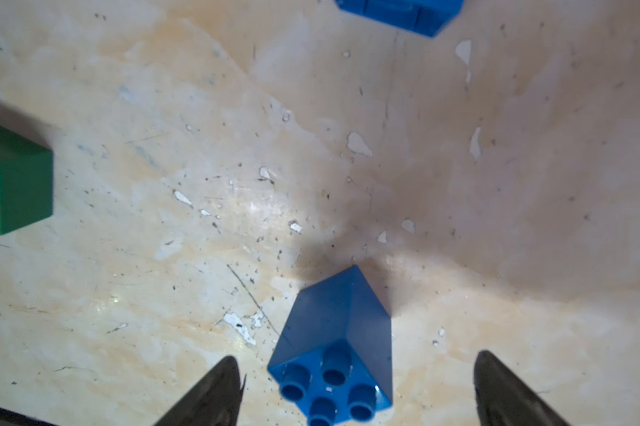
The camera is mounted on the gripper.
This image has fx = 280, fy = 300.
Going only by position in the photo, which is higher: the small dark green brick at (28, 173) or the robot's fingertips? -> the small dark green brick at (28, 173)
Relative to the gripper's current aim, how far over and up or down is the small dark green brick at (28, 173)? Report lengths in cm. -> 13.3 centimeters left and 5.1 centimeters up
